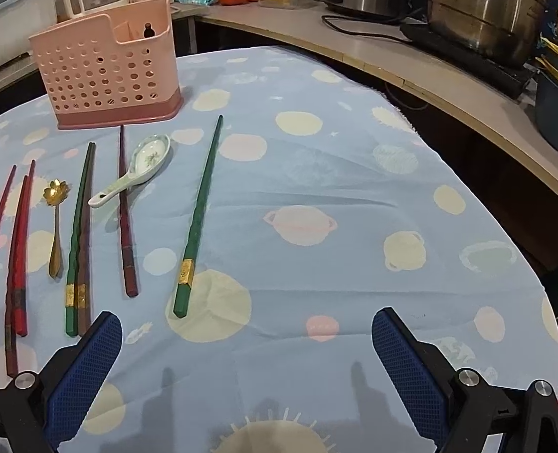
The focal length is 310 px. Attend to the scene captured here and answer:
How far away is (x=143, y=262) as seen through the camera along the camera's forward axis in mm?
202

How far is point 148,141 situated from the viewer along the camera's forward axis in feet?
0.920

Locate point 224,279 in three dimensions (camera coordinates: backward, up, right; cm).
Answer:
(-19.7, -3.4, -3.5)

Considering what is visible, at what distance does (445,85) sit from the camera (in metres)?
0.393

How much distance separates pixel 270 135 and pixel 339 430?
0.884ft

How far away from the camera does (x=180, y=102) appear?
14.13 inches

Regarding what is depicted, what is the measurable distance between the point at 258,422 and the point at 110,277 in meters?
0.137

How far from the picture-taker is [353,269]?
20.7 centimetres

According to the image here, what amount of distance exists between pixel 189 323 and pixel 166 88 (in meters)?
0.276

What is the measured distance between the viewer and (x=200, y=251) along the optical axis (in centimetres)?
21.1

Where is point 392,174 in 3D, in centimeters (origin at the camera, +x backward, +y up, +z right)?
(-27.8, 4.9, 10.9)

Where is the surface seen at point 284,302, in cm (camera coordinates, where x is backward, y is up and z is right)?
(-18.8, -4.7, 0.4)

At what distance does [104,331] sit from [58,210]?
212mm

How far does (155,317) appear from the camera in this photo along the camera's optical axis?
0.175 meters

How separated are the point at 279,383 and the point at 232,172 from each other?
18.2 cm

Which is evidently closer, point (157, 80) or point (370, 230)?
point (370, 230)

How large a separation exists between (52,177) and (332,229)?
290mm

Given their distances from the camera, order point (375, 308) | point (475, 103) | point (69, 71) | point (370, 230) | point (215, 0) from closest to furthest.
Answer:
point (375, 308), point (370, 230), point (69, 71), point (475, 103), point (215, 0)

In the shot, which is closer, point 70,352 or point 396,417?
point 70,352

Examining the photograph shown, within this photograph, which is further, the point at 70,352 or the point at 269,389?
the point at 269,389

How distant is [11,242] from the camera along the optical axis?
0.204 metres

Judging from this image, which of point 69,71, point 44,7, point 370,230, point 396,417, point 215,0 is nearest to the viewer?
point 396,417

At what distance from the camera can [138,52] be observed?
0.271 m
